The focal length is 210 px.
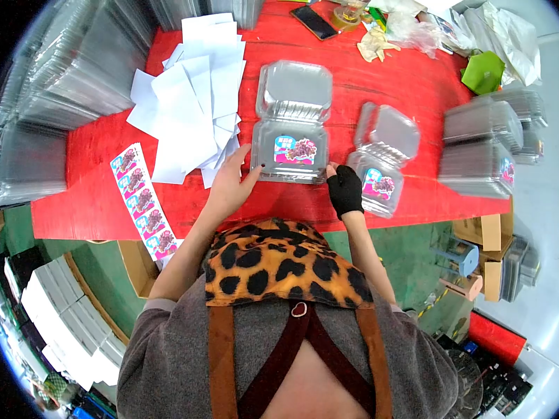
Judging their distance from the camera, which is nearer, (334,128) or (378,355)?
(378,355)

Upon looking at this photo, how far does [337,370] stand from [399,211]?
1.880ft

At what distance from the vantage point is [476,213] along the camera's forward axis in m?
0.677

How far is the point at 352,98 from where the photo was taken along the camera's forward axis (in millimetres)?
546

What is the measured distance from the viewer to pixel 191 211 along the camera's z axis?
0.522 metres

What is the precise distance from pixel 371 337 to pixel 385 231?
1.726 metres

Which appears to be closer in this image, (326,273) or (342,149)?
(326,273)

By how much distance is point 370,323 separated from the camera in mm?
197

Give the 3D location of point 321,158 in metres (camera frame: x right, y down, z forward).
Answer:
(0.096, -0.117, 0.473)

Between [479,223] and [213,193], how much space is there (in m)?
2.512

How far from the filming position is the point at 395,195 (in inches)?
21.17

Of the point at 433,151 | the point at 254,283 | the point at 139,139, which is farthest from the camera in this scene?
the point at 433,151

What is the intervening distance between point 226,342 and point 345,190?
0.368 m

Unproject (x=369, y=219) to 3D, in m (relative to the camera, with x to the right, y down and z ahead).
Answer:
(0.264, 0.029, 0.595)

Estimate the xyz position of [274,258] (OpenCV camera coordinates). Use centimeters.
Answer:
(-0.7, 6.1, 26.1)

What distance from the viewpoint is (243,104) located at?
0.516 m

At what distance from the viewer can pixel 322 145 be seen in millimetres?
470

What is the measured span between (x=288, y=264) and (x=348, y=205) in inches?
9.26

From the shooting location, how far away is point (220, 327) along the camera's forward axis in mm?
180

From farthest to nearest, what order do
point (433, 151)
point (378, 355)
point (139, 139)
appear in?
point (433, 151), point (139, 139), point (378, 355)

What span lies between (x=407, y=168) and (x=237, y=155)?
527 millimetres

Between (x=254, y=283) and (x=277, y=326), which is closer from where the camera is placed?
(x=277, y=326)

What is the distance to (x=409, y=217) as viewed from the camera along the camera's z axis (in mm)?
605
